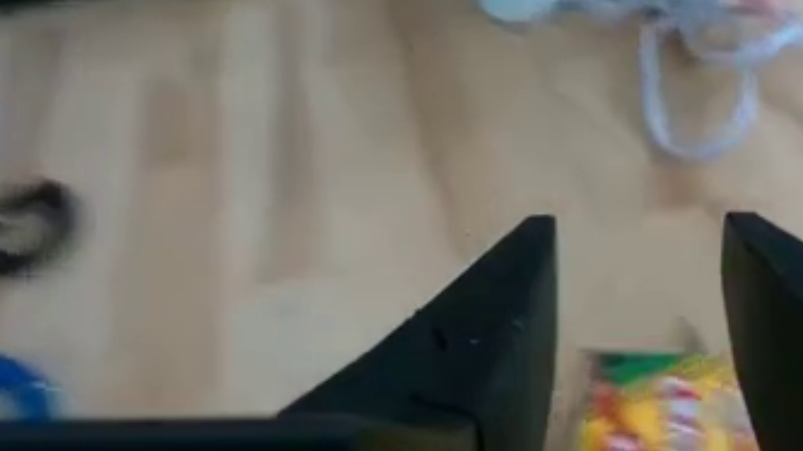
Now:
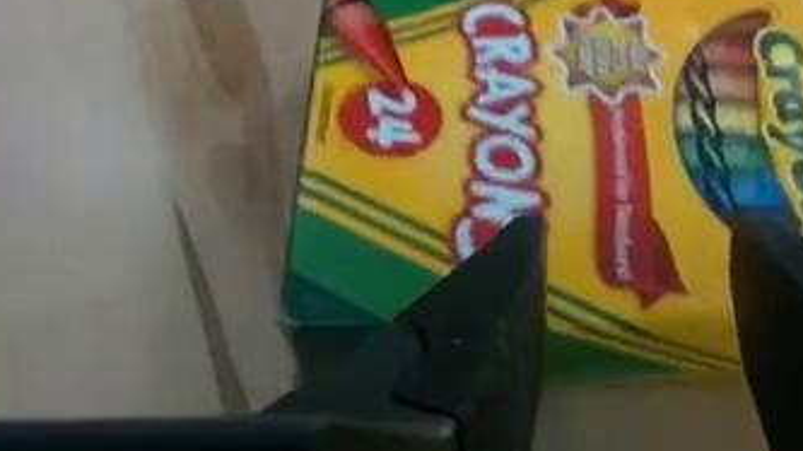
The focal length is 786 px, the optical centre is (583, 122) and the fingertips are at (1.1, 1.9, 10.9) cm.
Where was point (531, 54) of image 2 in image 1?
[698, 412]
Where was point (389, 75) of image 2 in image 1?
[618, 427]
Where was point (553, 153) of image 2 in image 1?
out of view
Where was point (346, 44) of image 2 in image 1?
[597, 407]
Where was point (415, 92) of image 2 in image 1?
[633, 437]
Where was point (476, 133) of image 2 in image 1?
out of view
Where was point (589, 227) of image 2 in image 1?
out of view
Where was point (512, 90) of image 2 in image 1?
[685, 435]
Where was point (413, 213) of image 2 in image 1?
out of view
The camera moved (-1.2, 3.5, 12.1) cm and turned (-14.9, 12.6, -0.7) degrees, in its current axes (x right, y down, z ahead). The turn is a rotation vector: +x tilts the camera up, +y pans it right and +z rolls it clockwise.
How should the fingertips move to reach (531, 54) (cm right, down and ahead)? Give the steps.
Match in image 1: (698, 412)
Lens distortion: small
With the camera's turn undone = (698, 412) rotated by (14.9, -12.6, 0.7) degrees = (520, 194)
Disparity in y = 194 - 54 = 140 px
Pixels from centre = 194 - 122 = 72 px
Depth = (focal length · move down - pixels from centre · move ahead) / disparity = (786 · 3.5 - 72 · 12.1) / 140 = (2751 - 871.2) / 140 = 1879.8 / 140 = 13.4 cm
Right of the camera = (x - centre x) · depth / focal length = (531 - 583) · 13.4 / 786 = -0.9 cm
Down from the camera = (y - centre y) · depth / focal length = (54 - 122) · 13.4 / 786 = -1.2 cm
From the fingertips = (right, down, depth) - fingertips = (-0.9, -1.2, 13.4) - (1.1, 1.9, 10.9) = (-2.0, -3.1, 2.5) cm
If I closed now, would that point be between the fingertips? no
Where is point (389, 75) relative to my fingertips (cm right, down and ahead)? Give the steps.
Match in image 1: (618, 427)
Lens distortion: small
With the camera's turn undone = (618, 427) rotated by (14.9, -12.6, 0.7) degrees = (444, 210)
Disparity in y = 210 - 75 = 135 px
Pixels from centre = 210 - 122 = 88 px
Depth = (focal length · move down - pixels from centre · move ahead) / disparity = (786 · 3.5 - 88 · 12.1) / 135 = (2751 - 1064.8) / 135 = 1686.2 / 135 = 12.5 cm
Right of the camera = (x - centre x) · depth / focal length = (389 - 583) · 12.5 / 786 = -3.1 cm
Down from the camera = (y - centre y) · depth / focal length = (75 - 122) · 12.5 / 786 = -0.7 cm
From the fingertips = (right, down, depth) - fingertips = (-3.1, -0.7, 12.5) - (1.1, 1.9, 10.9) = (-4.2, -2.6, 1.6) cm
If I closed now, would that point be between the fingertips? no
